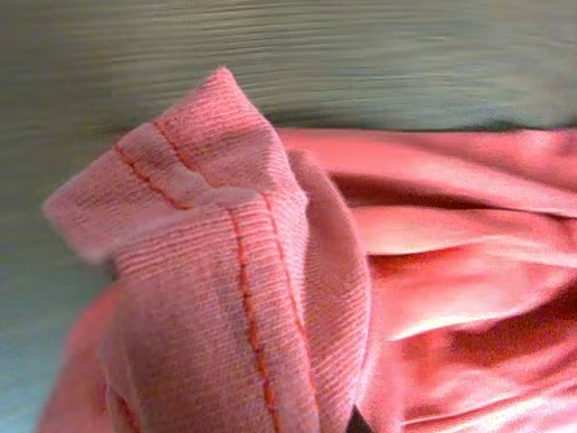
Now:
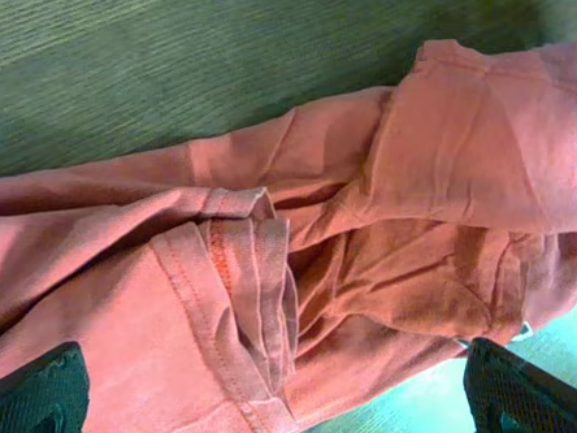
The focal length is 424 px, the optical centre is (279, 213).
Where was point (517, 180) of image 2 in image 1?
out of view
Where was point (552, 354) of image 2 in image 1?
out of view
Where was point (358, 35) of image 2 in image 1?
out of view
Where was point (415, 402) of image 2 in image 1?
out of view
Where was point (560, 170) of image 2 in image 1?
out of view
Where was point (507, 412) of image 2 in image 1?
on the gripper
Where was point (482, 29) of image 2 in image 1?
out of view
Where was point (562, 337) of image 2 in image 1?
out of view
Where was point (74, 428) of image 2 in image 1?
on the gripper
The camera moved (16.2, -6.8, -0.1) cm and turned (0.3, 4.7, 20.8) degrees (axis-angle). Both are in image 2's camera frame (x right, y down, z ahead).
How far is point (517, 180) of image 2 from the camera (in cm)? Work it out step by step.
Same point in image 1: out of view, so can't triangulate
Depth by eye ≈ 25.5 cm
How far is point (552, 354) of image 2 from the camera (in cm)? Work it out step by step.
Same point in image 1: out of view, so can't triangulate
Depth by eye ≈ 35.0 cm
